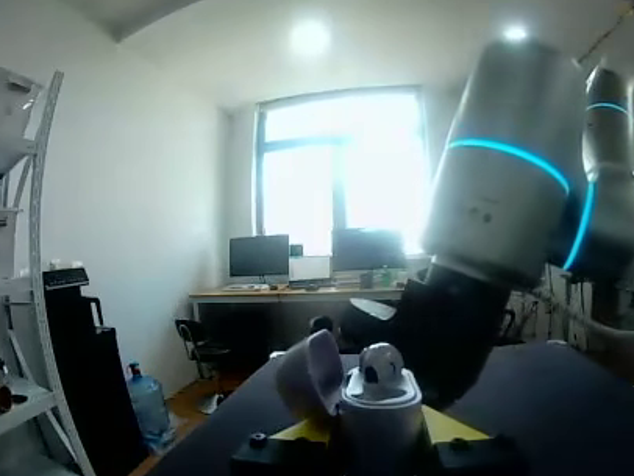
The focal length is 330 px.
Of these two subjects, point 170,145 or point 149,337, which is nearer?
point 149,337

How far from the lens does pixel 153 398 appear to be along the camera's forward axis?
4.791 feet

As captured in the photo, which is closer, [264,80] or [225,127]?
[264,80]

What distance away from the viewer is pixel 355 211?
2934 mm

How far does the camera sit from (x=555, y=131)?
160 millimetres

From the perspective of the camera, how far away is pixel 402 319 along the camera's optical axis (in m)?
0.21

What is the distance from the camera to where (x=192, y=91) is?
8.597 feet

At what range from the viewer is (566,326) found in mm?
2065

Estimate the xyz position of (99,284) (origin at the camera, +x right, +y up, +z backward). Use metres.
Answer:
(-1.343, -0.219, -1.671)

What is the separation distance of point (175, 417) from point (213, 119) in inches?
101.22

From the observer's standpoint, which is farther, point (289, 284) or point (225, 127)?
point (225, 127)

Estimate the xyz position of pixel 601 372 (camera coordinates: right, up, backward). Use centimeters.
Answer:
(48.8, -22.1, -37.4)

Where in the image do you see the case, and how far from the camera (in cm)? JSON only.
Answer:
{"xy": [380, 436], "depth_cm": 8.2}

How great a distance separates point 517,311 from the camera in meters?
2.26

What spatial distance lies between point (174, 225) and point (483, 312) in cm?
256.8

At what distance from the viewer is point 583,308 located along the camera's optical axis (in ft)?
5.87

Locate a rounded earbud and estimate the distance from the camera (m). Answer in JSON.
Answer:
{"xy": [380, 367], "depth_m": 0.092}

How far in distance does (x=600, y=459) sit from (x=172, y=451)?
1.641 feet

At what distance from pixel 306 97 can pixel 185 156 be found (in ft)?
4.24
